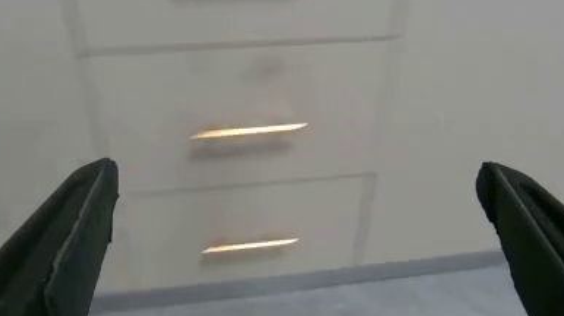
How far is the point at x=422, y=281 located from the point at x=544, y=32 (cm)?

56.9cm

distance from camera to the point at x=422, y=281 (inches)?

41.1in

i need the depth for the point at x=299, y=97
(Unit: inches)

27.1in

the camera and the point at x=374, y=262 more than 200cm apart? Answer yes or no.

no

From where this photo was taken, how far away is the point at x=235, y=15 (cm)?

60.7cm

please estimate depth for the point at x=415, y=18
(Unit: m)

0.648m

